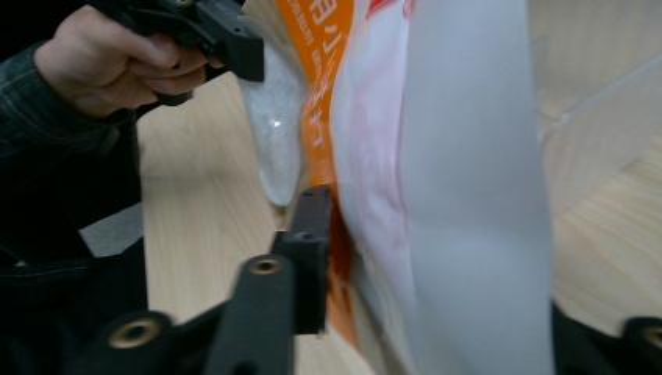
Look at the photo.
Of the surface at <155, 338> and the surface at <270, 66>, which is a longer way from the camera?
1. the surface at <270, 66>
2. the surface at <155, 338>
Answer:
1
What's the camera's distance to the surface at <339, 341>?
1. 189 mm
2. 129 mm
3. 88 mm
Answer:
1
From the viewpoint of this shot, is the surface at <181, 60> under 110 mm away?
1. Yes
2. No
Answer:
2
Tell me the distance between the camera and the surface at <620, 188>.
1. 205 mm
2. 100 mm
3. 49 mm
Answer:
1
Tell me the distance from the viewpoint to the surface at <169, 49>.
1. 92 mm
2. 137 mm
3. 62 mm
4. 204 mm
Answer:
4
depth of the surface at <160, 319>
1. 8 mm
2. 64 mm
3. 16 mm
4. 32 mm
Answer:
2
